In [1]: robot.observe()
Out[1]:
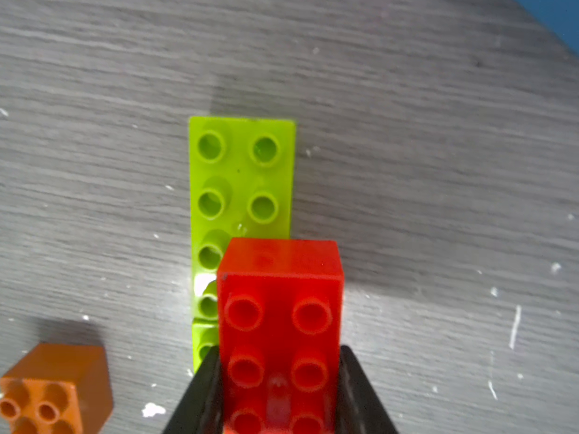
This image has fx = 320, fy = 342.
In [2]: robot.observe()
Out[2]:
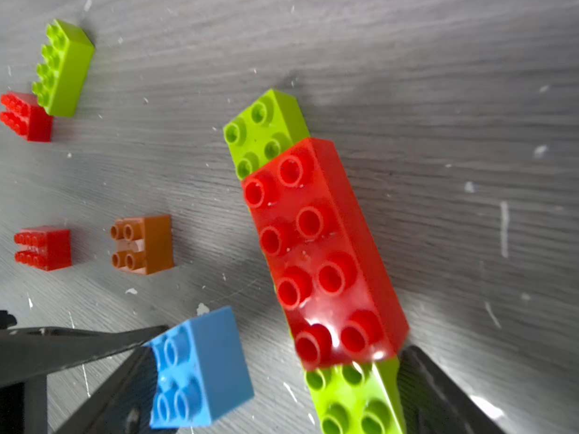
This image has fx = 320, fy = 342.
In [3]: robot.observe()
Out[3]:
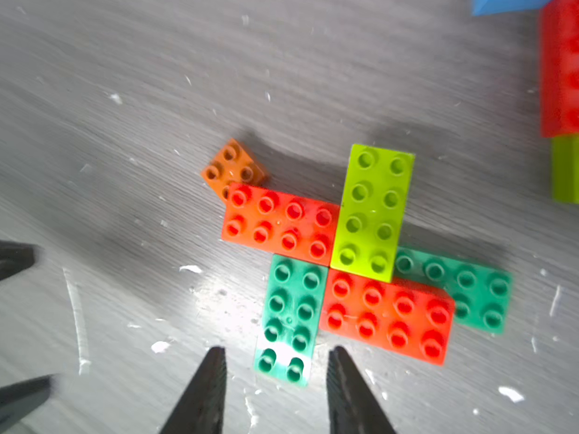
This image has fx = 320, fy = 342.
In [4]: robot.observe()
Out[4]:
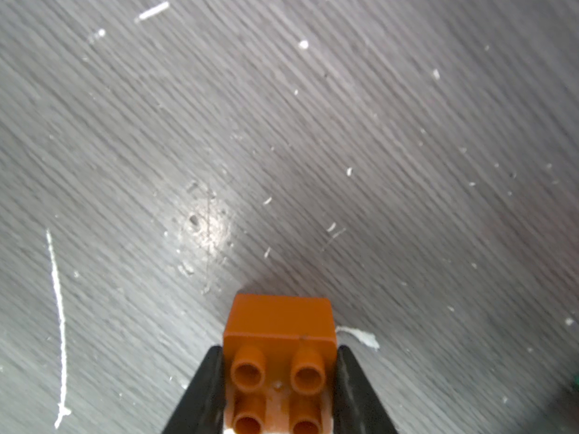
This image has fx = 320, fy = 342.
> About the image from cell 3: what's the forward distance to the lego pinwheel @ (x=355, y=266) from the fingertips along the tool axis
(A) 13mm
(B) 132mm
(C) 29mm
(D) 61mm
(D) 61mm
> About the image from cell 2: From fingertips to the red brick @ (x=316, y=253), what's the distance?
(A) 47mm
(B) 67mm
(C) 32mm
(C) 32mm
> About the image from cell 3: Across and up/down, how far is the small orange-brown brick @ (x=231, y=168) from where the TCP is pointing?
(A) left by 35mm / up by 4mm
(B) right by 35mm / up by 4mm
(A) left by 35mm / up by 4mm
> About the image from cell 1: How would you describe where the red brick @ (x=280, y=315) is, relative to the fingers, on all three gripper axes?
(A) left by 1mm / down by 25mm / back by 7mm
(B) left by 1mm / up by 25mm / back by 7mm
(B) left by 1mm / up by 25mm / back by 7mm
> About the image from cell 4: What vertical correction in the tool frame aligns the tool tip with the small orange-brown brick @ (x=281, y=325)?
up by 15mm
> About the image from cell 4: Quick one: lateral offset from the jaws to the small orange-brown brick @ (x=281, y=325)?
left by 1mm
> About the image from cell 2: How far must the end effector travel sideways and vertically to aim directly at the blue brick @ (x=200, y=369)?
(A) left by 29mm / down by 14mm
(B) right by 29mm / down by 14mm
(A) left by 29mm / down by 14mm
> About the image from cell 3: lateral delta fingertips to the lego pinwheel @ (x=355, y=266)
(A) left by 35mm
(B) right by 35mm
(B) right by 35mm
